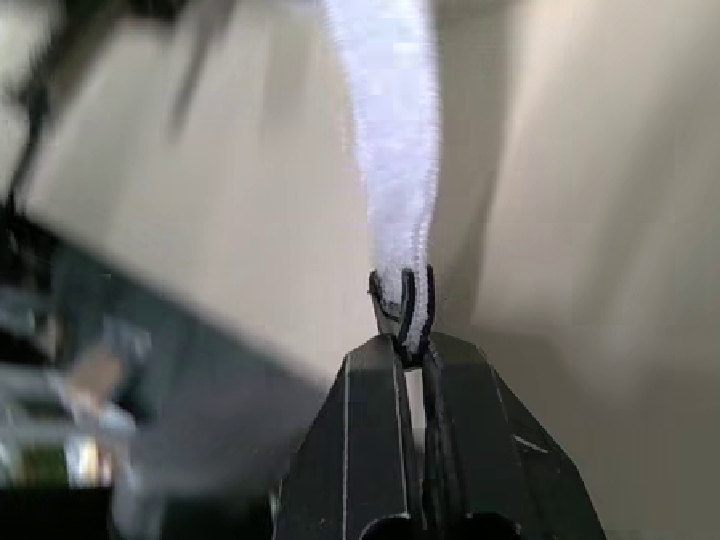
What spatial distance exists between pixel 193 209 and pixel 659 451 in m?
0.15

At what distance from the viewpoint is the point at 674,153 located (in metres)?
0.09

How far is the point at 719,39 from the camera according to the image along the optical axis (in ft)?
0.31

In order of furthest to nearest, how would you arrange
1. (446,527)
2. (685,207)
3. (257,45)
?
(257,45), (685,207), (446,527)

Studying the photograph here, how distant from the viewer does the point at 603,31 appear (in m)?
0.11

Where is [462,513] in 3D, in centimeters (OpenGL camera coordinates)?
(1.0, -2.4, -6.1)

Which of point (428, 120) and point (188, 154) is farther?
point (188, 154)

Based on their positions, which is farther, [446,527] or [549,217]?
[549,217]

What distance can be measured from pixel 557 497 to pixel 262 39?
16.1 centimetres

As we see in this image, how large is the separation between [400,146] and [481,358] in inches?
1.60

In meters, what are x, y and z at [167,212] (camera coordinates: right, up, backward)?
(-0.061, 0.018, -0.201)

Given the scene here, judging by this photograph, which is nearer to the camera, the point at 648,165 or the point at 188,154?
the point at 648,165

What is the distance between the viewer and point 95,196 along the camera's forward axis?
244mm

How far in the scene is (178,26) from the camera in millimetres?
227

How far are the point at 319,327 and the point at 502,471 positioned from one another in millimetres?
73

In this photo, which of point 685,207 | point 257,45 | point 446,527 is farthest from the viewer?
point 257,45

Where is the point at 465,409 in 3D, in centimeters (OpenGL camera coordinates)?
(1.3, -1.7, -7.6)

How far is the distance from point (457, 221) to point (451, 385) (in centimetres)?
3.8

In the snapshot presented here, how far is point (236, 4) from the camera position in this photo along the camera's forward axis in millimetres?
202

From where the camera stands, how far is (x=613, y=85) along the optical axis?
0.341ft

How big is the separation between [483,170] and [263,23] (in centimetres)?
10.5

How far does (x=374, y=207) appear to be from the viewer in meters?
0.11

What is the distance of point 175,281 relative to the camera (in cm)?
18.6
